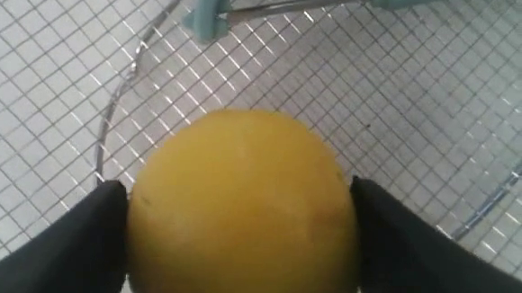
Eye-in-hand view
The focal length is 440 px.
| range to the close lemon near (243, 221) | 9.0cm |
